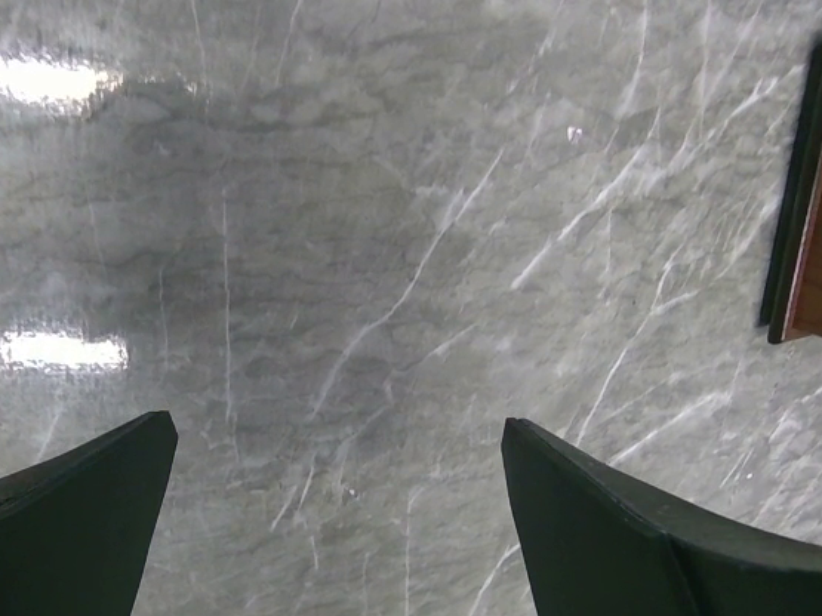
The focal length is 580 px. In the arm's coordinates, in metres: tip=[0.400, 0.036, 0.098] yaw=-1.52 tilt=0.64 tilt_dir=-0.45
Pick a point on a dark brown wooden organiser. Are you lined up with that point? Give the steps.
Dark brown wooden organiser: pixel (797, 310)
Going straight down, the gripper lands at: (272, 337)
Error right in the picture ≈ 0.264 m
Error up in the picture ≈ -0.003 m
Picture right, in the arm's axes = (cos(yaw), sin(yaw)) = (cos(-1.52), sin(-1.52)) = (0.051, -0.999)
Picture up, in the arm's axes = (-sin(yaw), cos(yaw)) = (0.999, 0.051)
Move = error right × picture right + error up × picture up = 0.264 × (0.051, -0.999) + (-0.003) × (0.999, 0.051) = (0.010, -0.264) m
Target = tip + move = (0.400, 0.036) + (0.010, -0.264) = (0.410, -0.228) m
Length of the move = √(0.010² + (-0.264)²) = 0.264 m
Lined up (within 0.02 m)? 0.264 ≥ 0.02, so no
